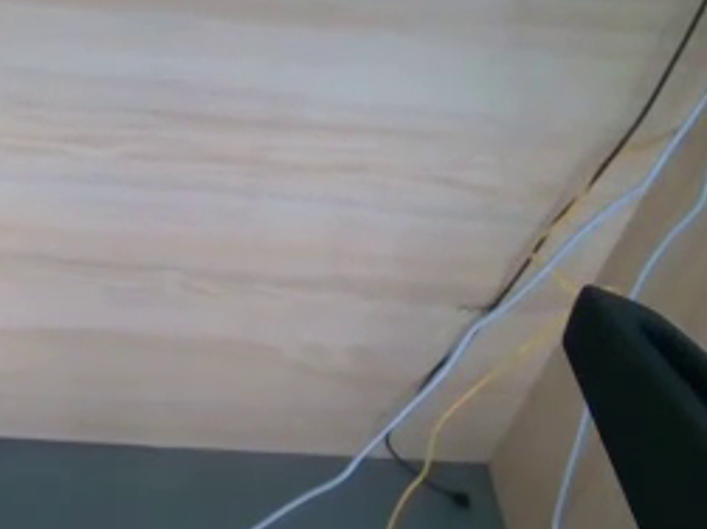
The spot at pixel x=223, y=479 — depth? No need to be exact.
around 47 inches

Range to the spot at pixel x=440, y=128? No need to be exact.
around 38 inches

Judge whether the spot at pixel x=376, y=451 lies more than 30 inches away from the camera.
yes

Determine whether the spot at pixel x=390, y=206 is located at a distance greater than 30 inches from the camera.
yes

